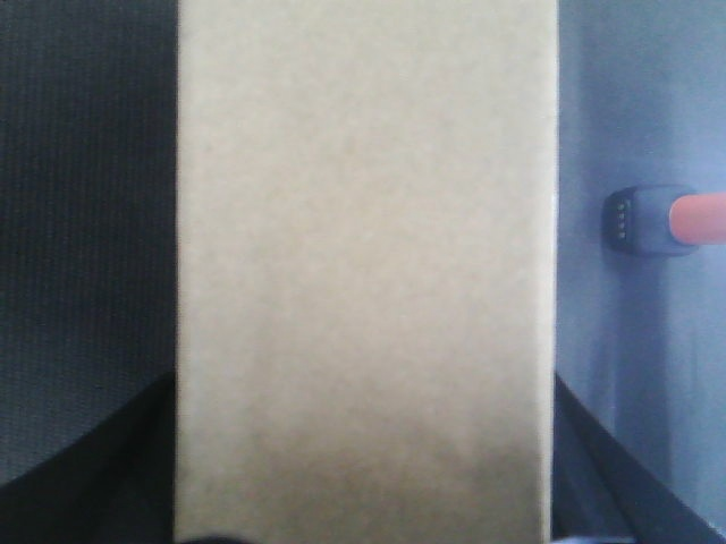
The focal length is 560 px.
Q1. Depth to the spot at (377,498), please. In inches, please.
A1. It's about 2.9 inches away.

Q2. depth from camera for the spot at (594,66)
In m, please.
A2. Its depth is about 0.312 meters.

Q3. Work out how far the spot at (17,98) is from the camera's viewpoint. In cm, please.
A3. It's about 18.8 centimeters away.

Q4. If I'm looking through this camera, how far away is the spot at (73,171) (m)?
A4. 0.198 meters or so.

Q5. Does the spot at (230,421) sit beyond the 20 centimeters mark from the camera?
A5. no

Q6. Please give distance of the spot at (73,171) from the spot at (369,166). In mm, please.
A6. My estimate is 158 millimeters.

